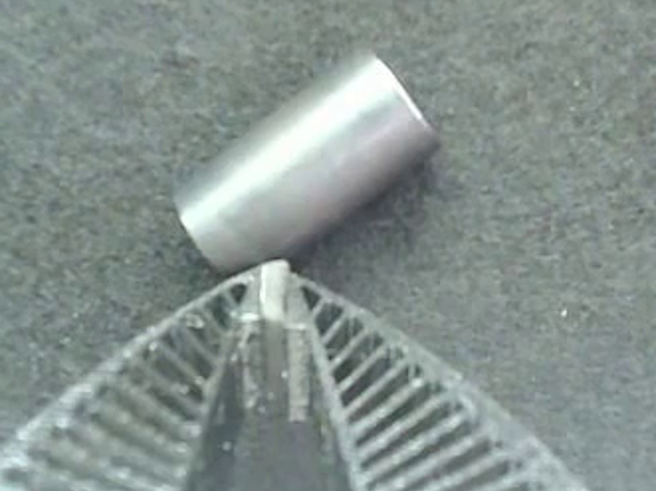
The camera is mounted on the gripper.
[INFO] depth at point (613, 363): 15.3 centimetres
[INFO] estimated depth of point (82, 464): 9.7 centimetres
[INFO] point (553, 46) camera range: 14.5 centimetres
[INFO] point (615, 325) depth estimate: 15.3 centimetres
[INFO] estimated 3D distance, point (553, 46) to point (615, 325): 4.8 centimetres
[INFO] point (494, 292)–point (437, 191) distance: 1.9 centimetres
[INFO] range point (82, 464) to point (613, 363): 9.3 centimetres
